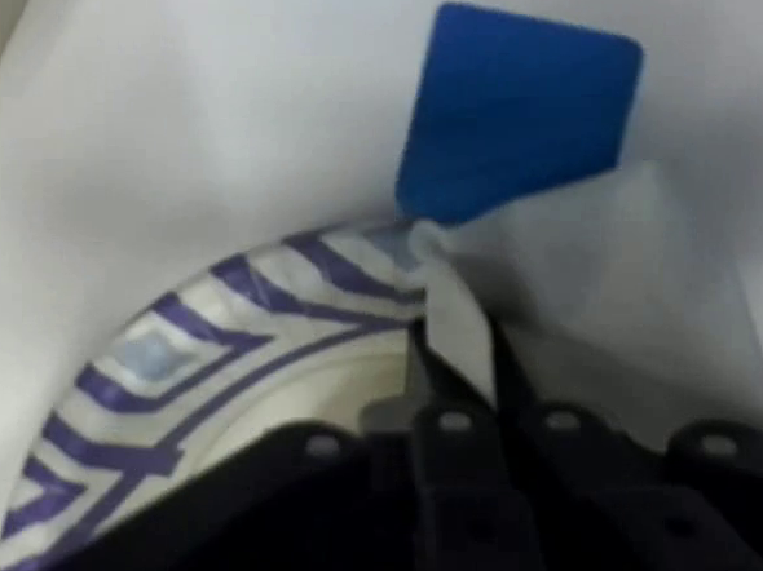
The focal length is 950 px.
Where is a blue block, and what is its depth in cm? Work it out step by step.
Location: (525, 80)
Endpoints: (415, 103), (619, 149)
Size in pixels = √((619 − 415)² + (149 − 103)²) = 209 px
Actual size ≈ 3.2 cm
Depth = focal length × actual size ÷ size in pixels = 950 × 3.2 ÷ 209 = 14.5 cm
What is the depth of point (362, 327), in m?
0.193
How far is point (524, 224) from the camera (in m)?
0.161
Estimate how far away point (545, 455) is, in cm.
12.0
